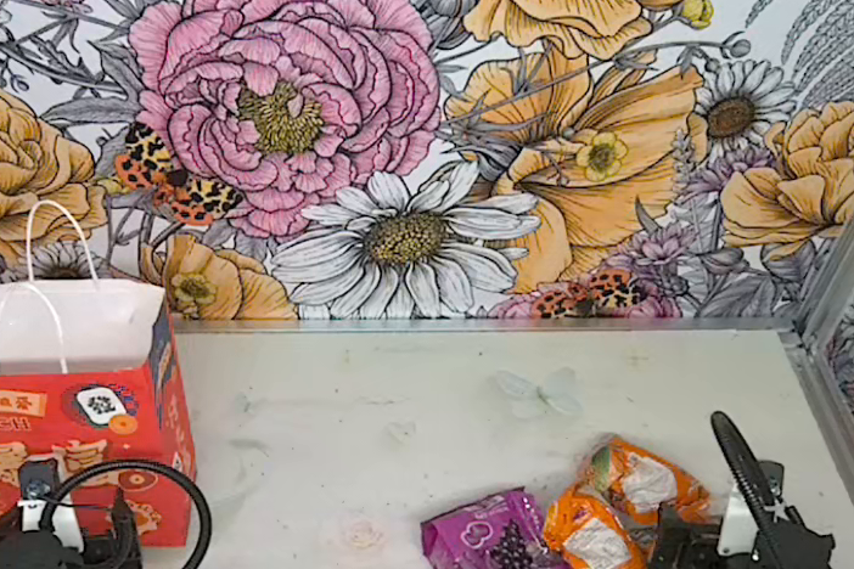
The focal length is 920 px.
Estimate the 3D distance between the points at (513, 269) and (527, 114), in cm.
22.7
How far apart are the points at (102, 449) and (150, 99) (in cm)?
40.5
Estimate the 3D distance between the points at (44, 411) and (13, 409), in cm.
2.7
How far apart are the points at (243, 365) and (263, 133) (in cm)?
30.8
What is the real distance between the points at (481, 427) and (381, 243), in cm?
26.6
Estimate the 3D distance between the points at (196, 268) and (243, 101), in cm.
25.2
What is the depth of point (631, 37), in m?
0.971
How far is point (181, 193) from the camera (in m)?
1.118
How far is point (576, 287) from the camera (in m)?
1.241
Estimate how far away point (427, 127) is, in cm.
105.0
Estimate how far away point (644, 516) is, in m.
0.988
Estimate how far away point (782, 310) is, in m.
1.273
